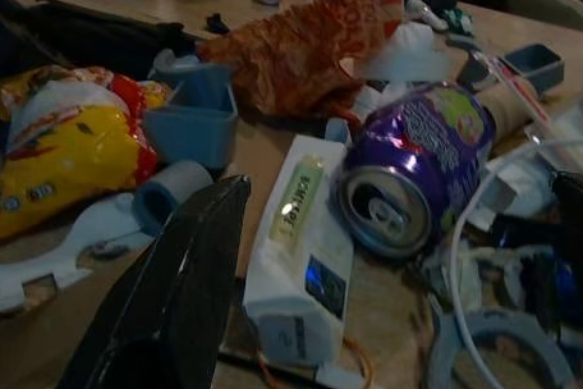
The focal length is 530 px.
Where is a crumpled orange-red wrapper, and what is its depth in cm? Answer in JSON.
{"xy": [297, 51], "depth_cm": 37.3}
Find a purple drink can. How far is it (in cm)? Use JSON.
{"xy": [417, 161], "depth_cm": 25.9}
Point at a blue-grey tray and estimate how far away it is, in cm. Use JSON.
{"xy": [193, 123], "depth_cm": 28.4}
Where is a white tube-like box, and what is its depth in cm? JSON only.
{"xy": [297, 243], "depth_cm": 24.2}
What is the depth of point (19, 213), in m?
0.237
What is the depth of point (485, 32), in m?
0.656
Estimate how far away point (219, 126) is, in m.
0.289
